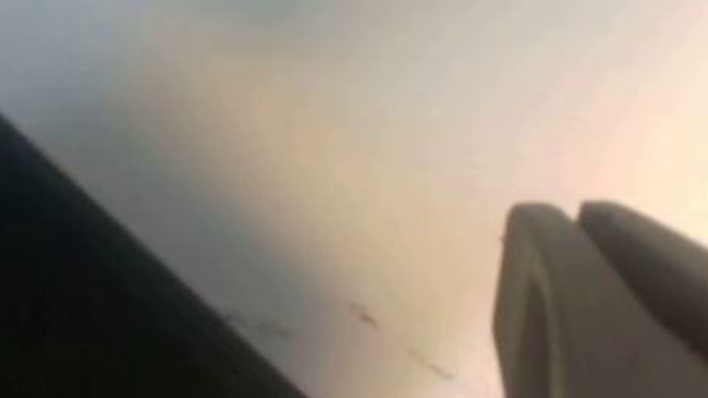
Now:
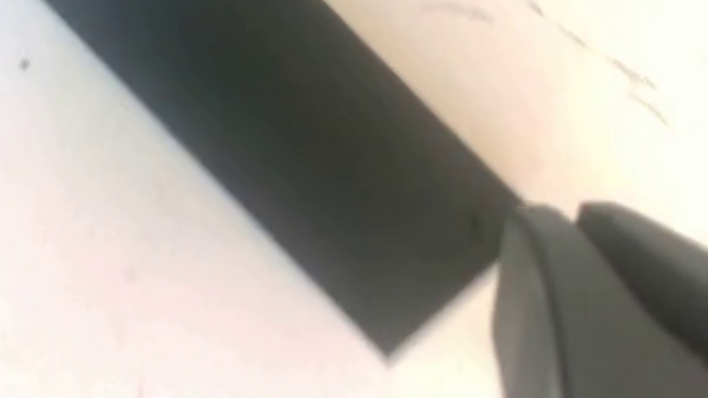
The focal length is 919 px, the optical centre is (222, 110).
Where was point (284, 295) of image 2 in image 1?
out of view
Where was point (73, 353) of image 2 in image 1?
out of view
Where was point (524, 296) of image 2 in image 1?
on the gripper
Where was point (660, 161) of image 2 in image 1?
out of view
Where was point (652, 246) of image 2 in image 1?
on the gripper
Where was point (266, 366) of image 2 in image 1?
out of view
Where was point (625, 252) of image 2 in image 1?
on the gripper
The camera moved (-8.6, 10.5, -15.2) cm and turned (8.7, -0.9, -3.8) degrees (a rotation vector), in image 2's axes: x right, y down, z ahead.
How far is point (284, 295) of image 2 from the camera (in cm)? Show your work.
Match in image 1: out of view, so can't triangulate
Estimated depth ≈ 35.1 cm
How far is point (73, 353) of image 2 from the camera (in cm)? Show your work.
Match in image 1: out of view, so can't triangulate
Estimated depth ≈ 36.4 cm
